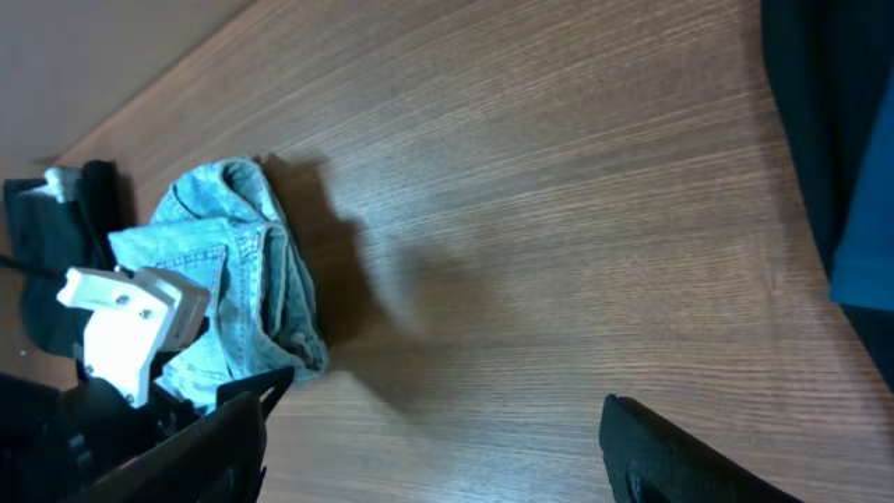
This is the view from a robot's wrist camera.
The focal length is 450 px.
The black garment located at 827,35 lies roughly 23.8cm from the fingertips.
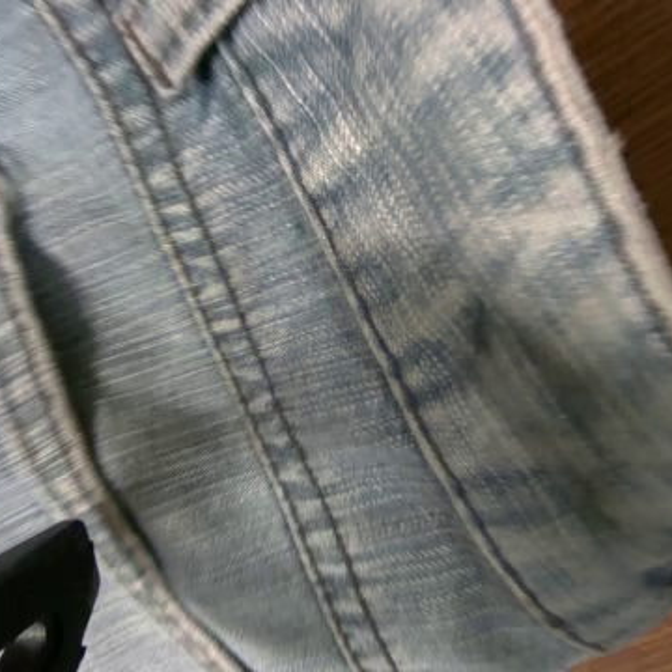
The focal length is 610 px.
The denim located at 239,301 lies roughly 6.3cm from the fingertips.
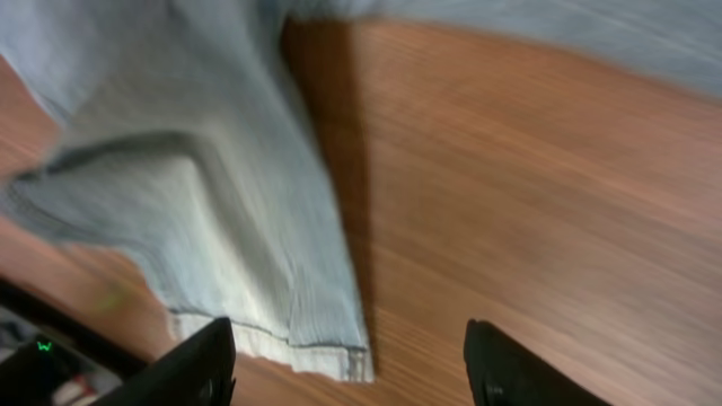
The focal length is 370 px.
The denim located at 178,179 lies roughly 21.5cm from the fingertips.
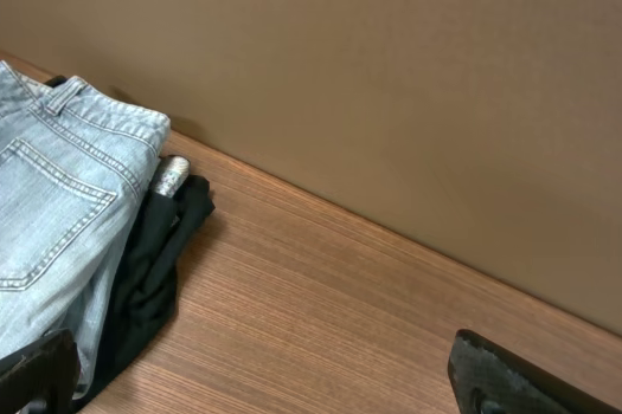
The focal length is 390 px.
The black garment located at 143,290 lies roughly 28.9cm from the fingertips.
